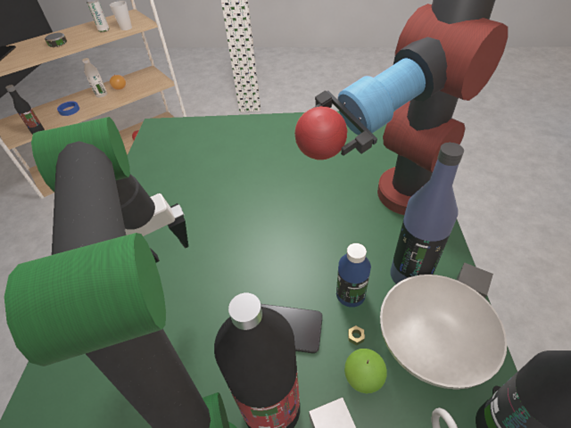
Which of the bowl at (x=442, y=332) and the bottle at (x=259, y=364) is the camera farther from?
That would be the bowl.
Let me know whether the spot at pixel (x=249, y=109) is farther from the camera than 100 centimetres. Reply YES or NO.
YES
Depth check: which is nearer the camera, the spot at pixel (x=303, y=345) or the spot at pixel (x=467, y=114)?
I'd say the spot at pixel (x=303, y=345).
Compare the depth of the spot at pixel (x=248, y=101) and the spot at pixel (x=34, y=346). Which is farther?
The farther one is the spot at pixel (x=248, y=101).
What's the distance to the spot at pixel (x=264, y=413) from the camera position?
The depth is 45.1 centimetres.
Camera-to-spot at pixel (x=567, y=101) range?
I'd estimate 229.8 centimetres.
How far apart are the bottle at (x=259, y=364) and the bowl at (x=442, y=332) in real space, point to point?
roughly 40.3 centimetres
Compute the norm of the vector from the spot at pixel (x=248, y=101) to the spot at pixel (x=34, y=346).
I'd say 227.9 centimetres.
